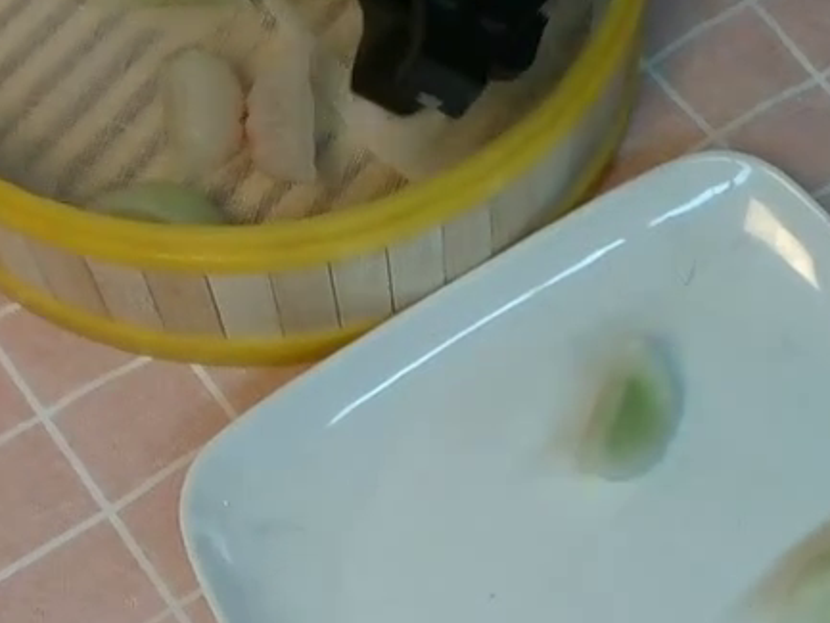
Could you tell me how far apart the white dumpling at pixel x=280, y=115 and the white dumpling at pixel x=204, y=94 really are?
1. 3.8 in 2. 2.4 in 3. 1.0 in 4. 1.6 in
3
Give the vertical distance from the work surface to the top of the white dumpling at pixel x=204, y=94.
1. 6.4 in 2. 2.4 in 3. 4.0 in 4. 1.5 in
4
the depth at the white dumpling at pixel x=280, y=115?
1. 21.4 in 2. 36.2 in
1
